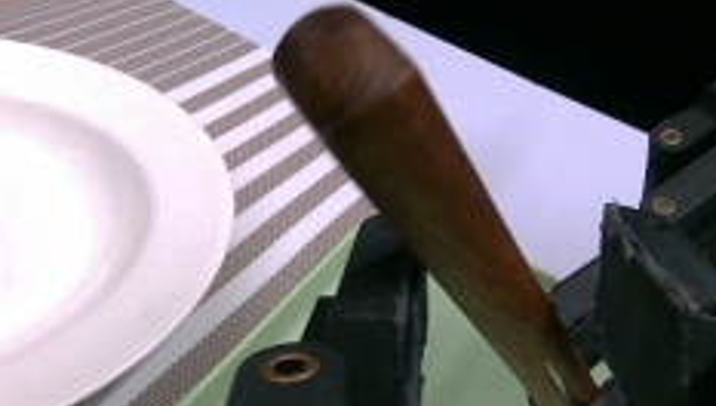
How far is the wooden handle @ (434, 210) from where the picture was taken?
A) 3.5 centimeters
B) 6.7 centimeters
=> B
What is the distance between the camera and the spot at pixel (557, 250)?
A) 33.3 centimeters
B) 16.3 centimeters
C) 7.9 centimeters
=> A
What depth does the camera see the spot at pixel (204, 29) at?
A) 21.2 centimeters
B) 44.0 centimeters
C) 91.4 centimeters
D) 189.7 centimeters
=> B
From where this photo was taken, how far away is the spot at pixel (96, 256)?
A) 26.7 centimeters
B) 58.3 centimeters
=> A
